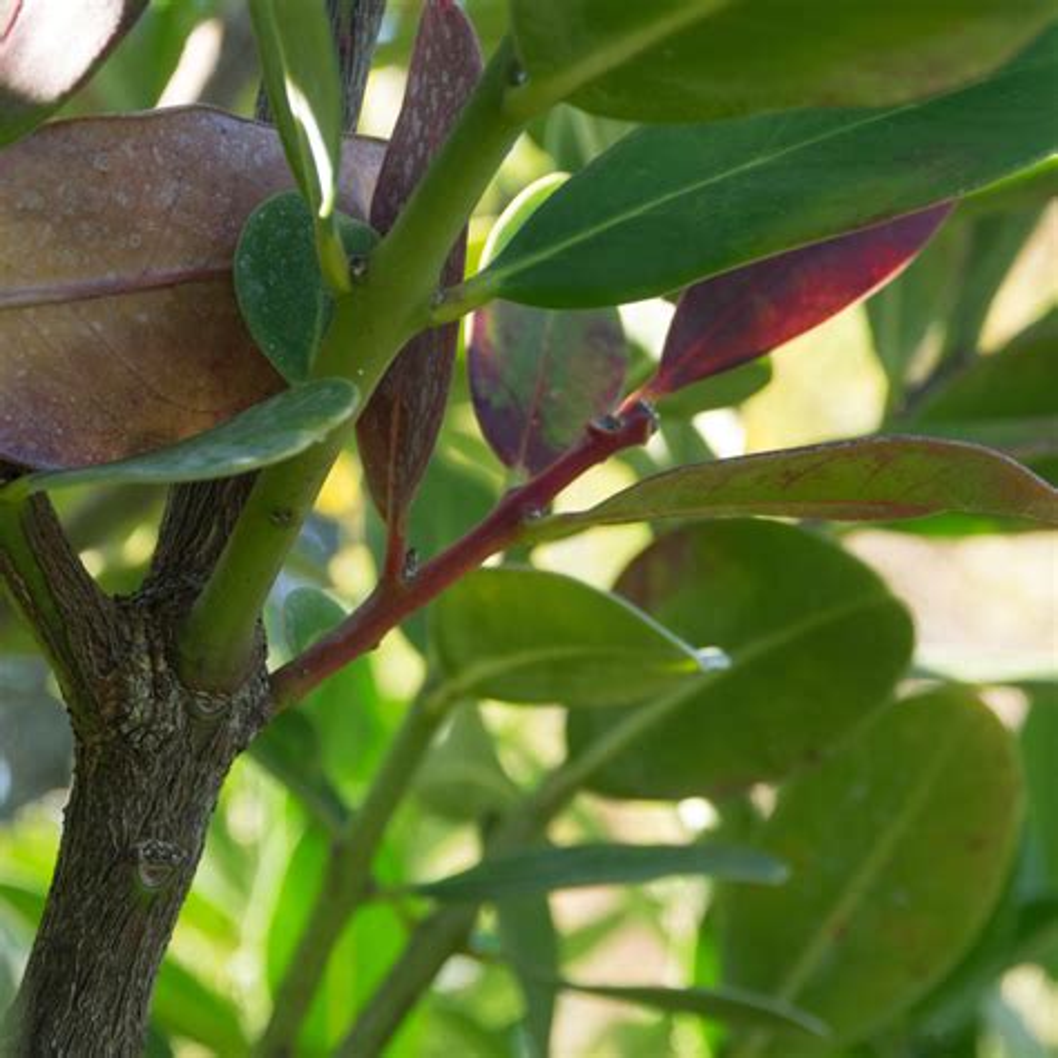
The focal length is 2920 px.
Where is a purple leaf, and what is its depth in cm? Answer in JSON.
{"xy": [784, 297], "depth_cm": 39.5}
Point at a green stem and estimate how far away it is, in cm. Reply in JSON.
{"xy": [353, 360], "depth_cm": 33.2}
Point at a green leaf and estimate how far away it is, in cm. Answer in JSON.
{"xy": [601, 871], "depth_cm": 45.0}
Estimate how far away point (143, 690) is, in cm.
34.1
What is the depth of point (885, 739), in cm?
56.6
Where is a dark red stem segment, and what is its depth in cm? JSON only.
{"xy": [460, 556], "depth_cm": 36.0}
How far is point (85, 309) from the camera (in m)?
0.344
